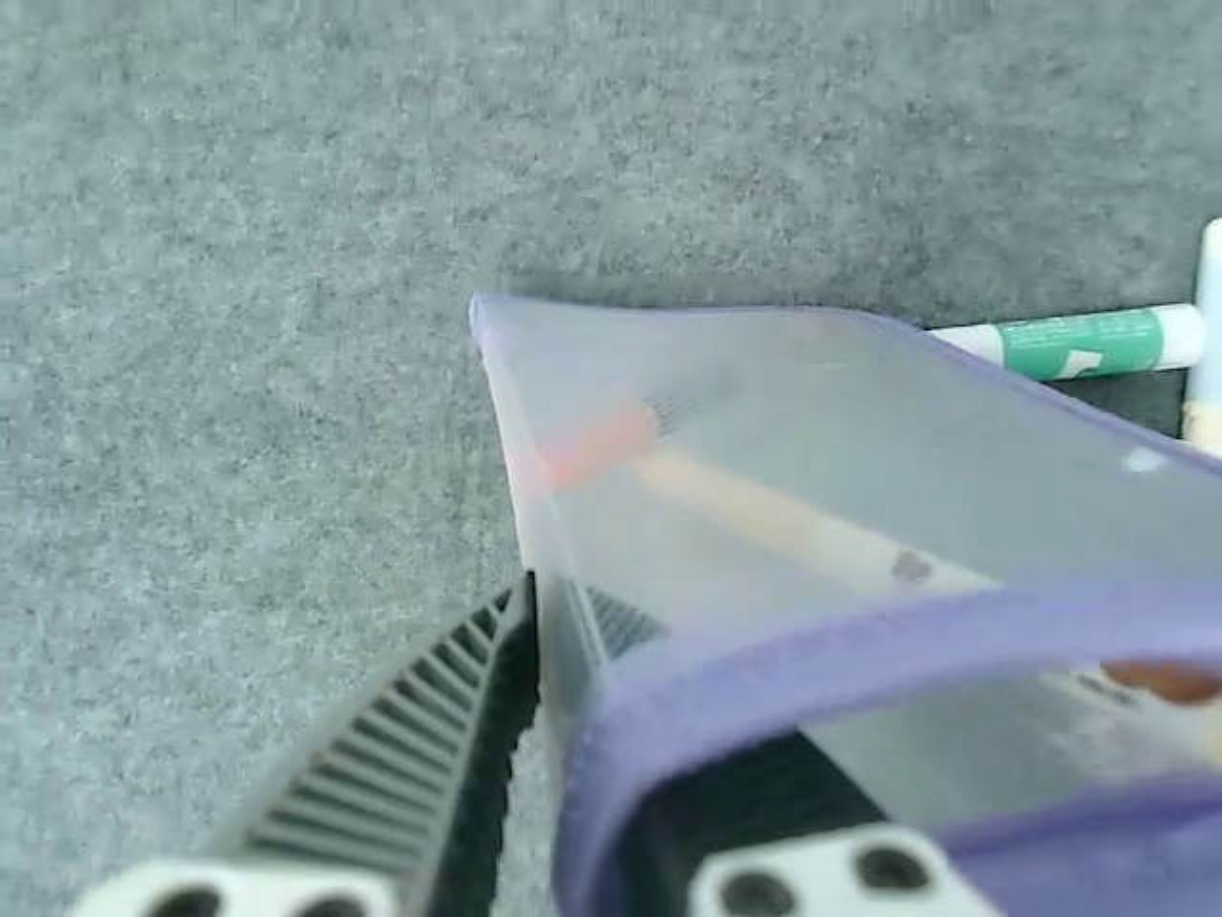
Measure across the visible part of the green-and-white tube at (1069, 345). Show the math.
Real size ≈ 1.8 cm
Endpoints: (1067, 317), (1072, 376)
Size in pixels = √((1072 - 1067)² + (376 - 317)²) = 59 px
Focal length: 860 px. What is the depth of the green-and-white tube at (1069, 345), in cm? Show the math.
Depth = focal length · real size / size in pixels = 860 · 1.8 / 59 = 26.2 cm
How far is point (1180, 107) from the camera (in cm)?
29.0
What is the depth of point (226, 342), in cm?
29.9
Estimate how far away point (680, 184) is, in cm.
29.7
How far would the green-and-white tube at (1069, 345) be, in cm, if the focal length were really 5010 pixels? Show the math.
Depth = focal length · real size / size in pixels = 5010 · 1.8 / 59 = 152.8 cm
